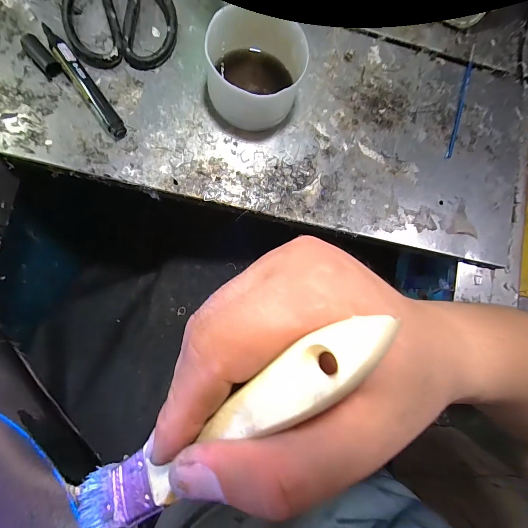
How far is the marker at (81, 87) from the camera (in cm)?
29.4
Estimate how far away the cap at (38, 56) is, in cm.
29.1
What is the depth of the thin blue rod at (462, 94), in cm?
36.5
